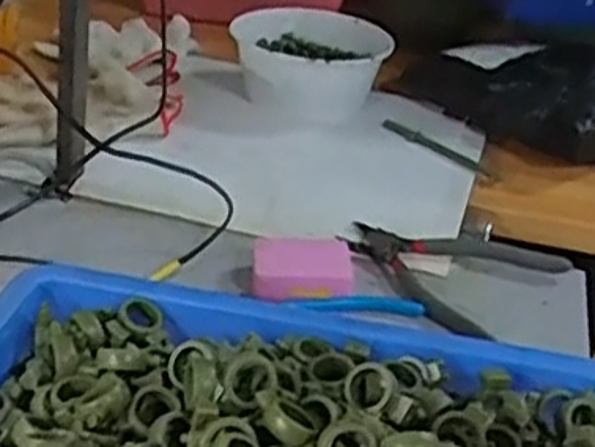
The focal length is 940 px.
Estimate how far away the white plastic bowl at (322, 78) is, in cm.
101.9
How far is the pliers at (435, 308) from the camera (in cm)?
76.2
